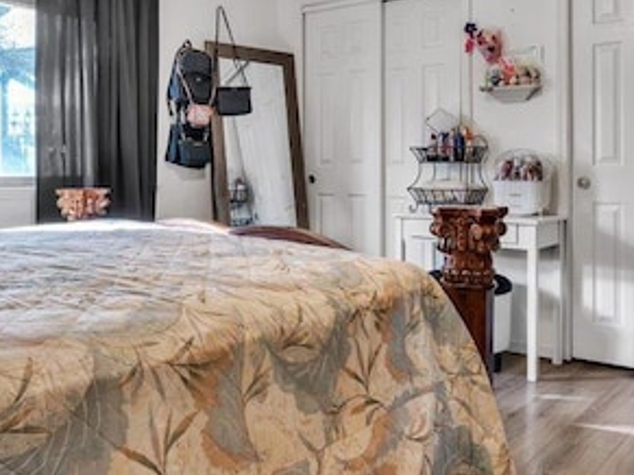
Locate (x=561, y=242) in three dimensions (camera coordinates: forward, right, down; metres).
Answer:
(3.49, 1.20, 0.02)

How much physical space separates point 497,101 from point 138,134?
185 centimetres

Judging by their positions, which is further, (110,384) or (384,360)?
(384,360)

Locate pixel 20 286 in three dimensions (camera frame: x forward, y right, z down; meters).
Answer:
(1.25, -0.51, 0.08)

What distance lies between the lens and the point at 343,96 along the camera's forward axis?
14.1 feet

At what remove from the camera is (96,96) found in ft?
11.0

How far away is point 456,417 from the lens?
1.66 metres

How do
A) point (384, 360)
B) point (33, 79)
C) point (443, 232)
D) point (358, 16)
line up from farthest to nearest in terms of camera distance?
point (358, 16) > point (33, 79) > point (443, 232) > point (384, 360)

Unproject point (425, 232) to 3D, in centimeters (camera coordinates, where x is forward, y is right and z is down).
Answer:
(372, 57, -4)

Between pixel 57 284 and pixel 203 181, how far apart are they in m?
2.80

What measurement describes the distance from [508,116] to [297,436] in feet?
9.06

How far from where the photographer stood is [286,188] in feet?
14.2

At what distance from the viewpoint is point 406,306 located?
1524 millimetres

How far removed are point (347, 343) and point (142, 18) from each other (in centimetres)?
273

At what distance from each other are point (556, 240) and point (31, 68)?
2.60 m

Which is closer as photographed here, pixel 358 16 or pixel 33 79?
pixel 33 79

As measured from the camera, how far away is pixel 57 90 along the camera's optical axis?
3198mm

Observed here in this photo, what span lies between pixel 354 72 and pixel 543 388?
2109 mm

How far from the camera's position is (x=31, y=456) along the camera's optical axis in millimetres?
838

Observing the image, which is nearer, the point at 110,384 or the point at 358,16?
the point at 110,384

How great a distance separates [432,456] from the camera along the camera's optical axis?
1.57 meters

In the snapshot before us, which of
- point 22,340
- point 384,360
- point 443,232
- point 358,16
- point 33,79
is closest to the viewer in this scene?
point 22,340

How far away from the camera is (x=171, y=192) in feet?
12.7
